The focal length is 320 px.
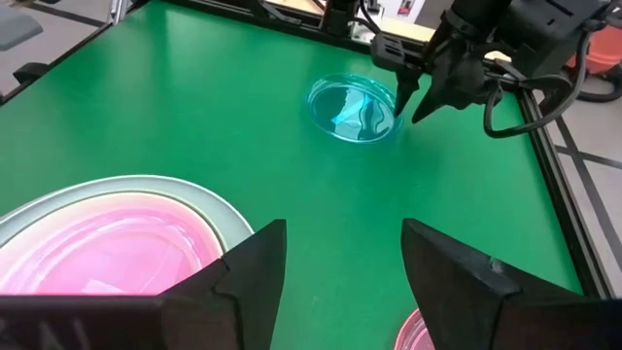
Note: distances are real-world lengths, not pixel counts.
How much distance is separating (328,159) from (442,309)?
334 millimetres

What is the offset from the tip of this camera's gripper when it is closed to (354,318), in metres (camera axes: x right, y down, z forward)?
(0.029, 0.114, 0.188)

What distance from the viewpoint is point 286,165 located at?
15.38 inches

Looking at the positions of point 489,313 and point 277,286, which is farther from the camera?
point 277,286

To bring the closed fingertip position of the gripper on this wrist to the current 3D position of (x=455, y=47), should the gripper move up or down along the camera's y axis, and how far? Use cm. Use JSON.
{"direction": "up", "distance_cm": 16.4}

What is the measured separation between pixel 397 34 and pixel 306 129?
0.336 m

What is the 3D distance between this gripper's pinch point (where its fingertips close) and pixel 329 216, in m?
0.249

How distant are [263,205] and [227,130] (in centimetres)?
12.3

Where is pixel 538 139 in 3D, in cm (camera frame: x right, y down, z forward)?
(34.9, -5.9, 48.0)

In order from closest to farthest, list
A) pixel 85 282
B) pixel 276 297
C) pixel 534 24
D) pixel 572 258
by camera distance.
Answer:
1. pixel 276 297
2. pixel 85 282
3. pixel 534 24
4. pixel 572 258

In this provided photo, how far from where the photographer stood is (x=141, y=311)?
1.38 inches

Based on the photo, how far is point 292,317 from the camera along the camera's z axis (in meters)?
0.288

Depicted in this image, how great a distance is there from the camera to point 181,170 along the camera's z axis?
360 millimetres

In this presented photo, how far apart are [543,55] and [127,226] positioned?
430mm

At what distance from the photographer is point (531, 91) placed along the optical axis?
0.559 meters

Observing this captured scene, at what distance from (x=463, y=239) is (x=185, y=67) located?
17.87 inches

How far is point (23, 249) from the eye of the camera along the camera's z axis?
0.831 ft

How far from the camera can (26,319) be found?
3.5 cm

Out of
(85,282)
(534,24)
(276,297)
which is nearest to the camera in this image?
(276,297)

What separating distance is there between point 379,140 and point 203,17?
0.401 metres

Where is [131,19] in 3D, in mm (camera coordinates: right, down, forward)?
(-309, -271, 536)

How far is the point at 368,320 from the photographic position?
298mm

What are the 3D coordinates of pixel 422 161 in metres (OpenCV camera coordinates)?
(0.152, -0.022, 0.435)

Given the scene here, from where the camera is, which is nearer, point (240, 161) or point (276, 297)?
point (276, 297)

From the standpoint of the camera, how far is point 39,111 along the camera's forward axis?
380 millimetres

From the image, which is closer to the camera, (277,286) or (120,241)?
(277,286)

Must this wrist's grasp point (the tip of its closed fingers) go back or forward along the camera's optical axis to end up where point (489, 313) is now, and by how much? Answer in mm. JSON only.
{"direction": "back", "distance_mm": 48}
